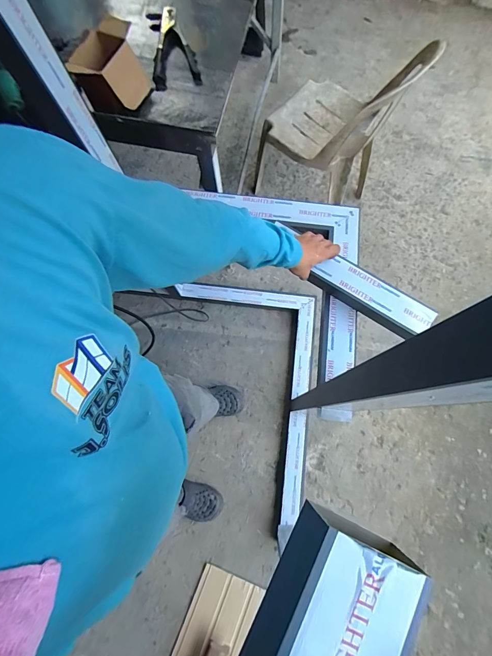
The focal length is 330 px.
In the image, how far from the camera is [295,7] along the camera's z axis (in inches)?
80.05

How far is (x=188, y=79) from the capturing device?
83.5cm

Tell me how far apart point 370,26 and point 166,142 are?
1.939 meters

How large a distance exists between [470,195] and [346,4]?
5.047 ft

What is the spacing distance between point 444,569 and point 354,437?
52.6cm

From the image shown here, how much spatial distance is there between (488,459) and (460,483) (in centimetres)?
15.3

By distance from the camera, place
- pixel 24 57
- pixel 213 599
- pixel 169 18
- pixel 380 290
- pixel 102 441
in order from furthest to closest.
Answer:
pixel 213 599 > pixel 169 18 > pixel 380 290 > pixel 24 57 > pixel 102 441

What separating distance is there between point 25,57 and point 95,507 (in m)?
0.620

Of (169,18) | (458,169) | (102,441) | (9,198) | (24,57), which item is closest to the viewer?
(9,198)

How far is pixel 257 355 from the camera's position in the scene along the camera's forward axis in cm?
142.3

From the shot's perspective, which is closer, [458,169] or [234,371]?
[234,371]

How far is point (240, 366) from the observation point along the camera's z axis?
141.6 cm

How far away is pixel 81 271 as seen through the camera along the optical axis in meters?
0.234

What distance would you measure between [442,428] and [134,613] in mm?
1309

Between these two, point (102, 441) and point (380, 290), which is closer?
point (102, 441)

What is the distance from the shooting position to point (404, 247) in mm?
1535

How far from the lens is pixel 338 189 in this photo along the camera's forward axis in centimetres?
132.3

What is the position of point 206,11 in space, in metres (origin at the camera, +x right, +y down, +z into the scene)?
(-0.117, -0.939, 0.934)

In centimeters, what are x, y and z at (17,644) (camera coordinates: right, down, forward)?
(-13.1, 18.1, 20.6)

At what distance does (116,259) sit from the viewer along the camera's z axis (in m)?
0.282

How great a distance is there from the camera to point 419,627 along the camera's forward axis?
1196mm

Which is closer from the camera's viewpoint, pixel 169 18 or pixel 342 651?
pixel 342 651

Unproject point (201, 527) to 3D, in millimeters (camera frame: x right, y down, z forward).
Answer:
(-163, 736, 1276)
